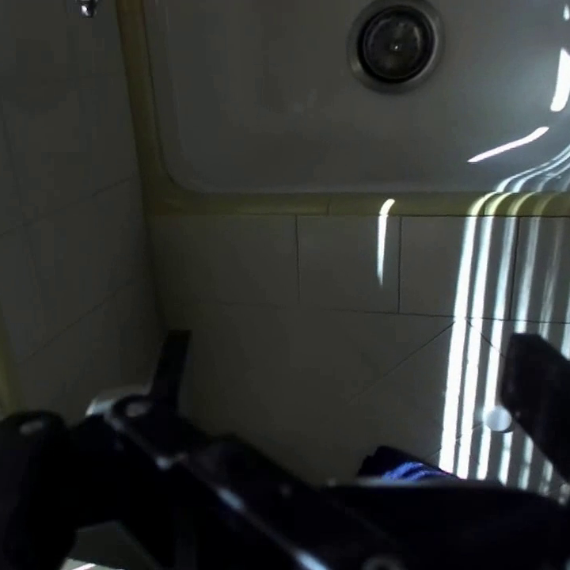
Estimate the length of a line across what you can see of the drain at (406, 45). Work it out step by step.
Physical size ≈ 10.3 cm
Edge pixels: (348, 45), (438, 45)
Size in pixels = 438 - 348 = 90 px
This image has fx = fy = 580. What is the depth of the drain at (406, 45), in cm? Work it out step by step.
Depth = focal length × physical size / size in pixels = 580 × 10.3 / 90 = 66.4 cm
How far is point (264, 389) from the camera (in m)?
0.711
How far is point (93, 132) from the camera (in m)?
0.569
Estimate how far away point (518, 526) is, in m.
0.086
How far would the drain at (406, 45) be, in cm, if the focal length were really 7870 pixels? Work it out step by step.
Depth = focal length × physical size / size in pixels = 7870 × 10.3 / 90 = 900.7 cm
